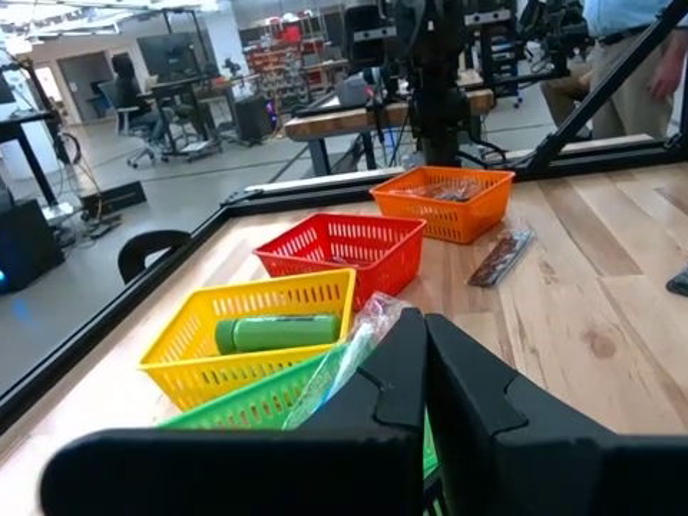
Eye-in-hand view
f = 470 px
Question: Along the viewing direction, how far away is the green bottle at [277, 333]? Roughly is fine.
Answer: 15 inches.

Question: Is the surface at [645, 359] less than 30 inches from the camera? (yes/no)
Answer: Yes.

Question: In the actual world, the surface at [645, 359] is how far from the green bottle at [277, 333]? Roughly is fine.
Answer: 11 inches.

Question: Next, the distance between the surface at [677, 304] and the surface at [158, 270]. Roughly is fine.
Answer: 25 inches.

Question: Estimate the depth separation of the surface at [677, 304] relative to the surface at [188, 478]. Roughly is fine.
Answer: 14 inches.

Question: the depth at the surface at [0, 334]? Roughly is fine.
Answer: 114 inches.

Question: Which of these is closer to the viewer: the surface at [169, 359] or the surface at [536, 245]?
Answer: The surface at [169, 359].

